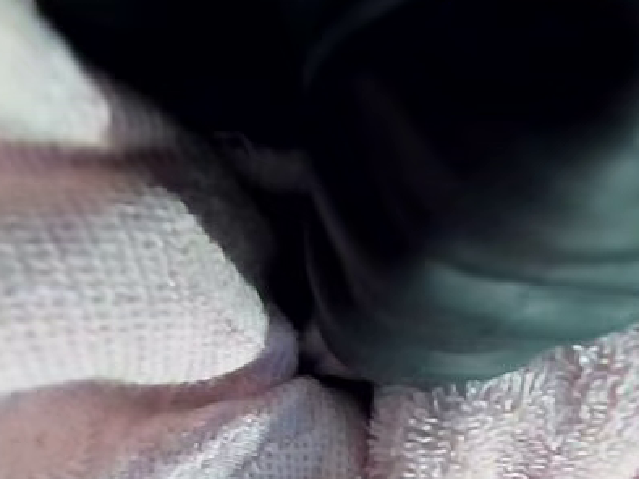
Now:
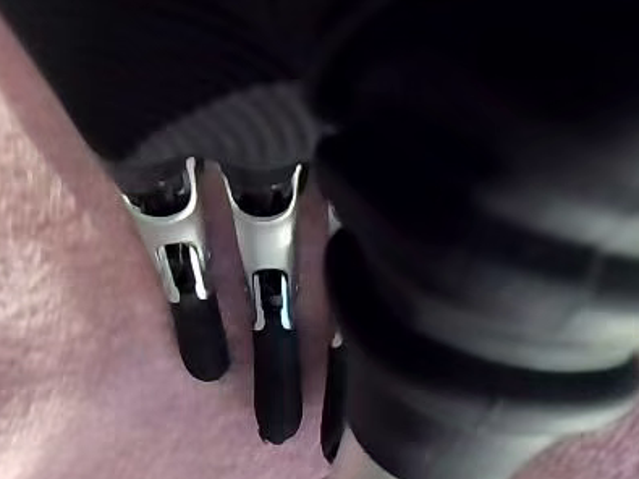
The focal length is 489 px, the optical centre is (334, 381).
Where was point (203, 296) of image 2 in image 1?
moved
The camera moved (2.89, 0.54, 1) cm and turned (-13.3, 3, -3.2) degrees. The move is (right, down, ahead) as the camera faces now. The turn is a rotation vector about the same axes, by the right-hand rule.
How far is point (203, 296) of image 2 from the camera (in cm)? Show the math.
Same point in image 1: it moved, so can't triangulate
Estimated depth ≈ 12.7 cm
